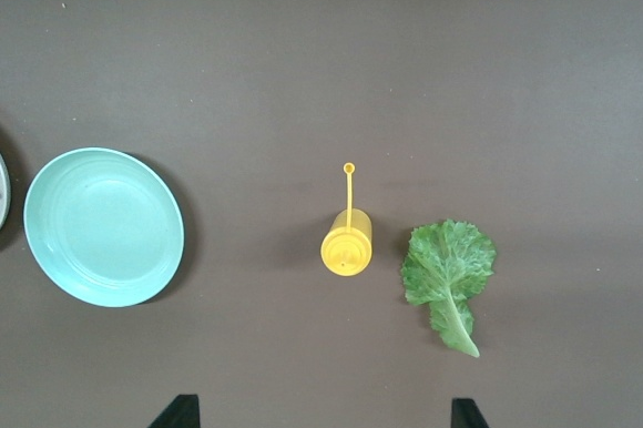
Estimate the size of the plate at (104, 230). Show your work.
Physical size ≈ 20.0 cm
Edge pixels: (44, 167), (164, 287)
Size in the image = sqrt((164 - 44)^2 + (287 - 167)^2) = 170 px
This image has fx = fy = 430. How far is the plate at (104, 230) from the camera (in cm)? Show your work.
Distance from the camera = focal length * physical size / size in the image = 430 * 20.0 / 170 = 50.6 cm
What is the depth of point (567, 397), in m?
0.578
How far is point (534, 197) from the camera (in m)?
0.523
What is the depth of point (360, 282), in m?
0.554
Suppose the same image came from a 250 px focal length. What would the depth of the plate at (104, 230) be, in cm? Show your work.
Distance from the camera = focal length * physical size / size in the image = 250 * 20.0 / 170 = 29.4 cm
